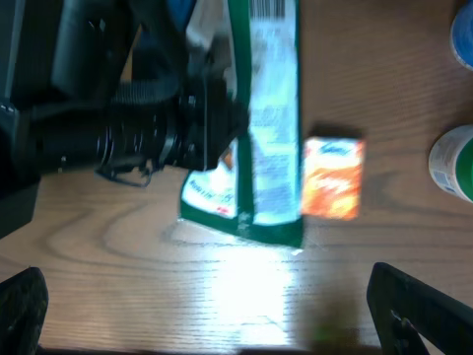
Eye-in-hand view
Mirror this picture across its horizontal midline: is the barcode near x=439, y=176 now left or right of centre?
right
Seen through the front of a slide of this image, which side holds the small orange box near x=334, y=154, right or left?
right
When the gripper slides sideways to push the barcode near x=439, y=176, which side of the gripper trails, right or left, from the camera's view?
left
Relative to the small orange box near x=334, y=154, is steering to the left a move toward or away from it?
away from
